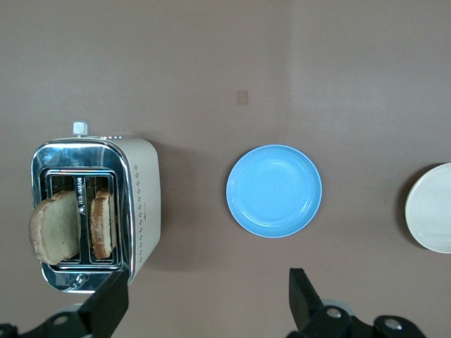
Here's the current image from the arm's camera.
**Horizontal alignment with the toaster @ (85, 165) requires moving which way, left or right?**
My answer: left.

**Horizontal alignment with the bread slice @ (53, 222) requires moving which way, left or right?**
My answer: left.

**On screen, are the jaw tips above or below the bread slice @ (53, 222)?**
In the image, the jaw tips are below the bread slice @ (53, 222).

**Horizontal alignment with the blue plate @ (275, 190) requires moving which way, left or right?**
My answer: right.

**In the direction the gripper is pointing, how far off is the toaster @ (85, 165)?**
It's 24.4 centimeters.

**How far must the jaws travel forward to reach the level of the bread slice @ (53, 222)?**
Close to 23.0 centimeters.

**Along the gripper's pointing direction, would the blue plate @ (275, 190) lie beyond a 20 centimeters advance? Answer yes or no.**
Yes.

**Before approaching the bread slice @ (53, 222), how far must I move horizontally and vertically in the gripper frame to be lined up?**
Move the gripper 24.5 centimeters to the left and 3.2 centimeters down.

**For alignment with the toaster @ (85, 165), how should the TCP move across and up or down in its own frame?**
To center the toaster @ (85, 165) on the tool axis, the gripper moves 20.1 centimeters to the left and 5.1 centimeters up.

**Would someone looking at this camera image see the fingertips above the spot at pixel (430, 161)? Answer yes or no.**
No.

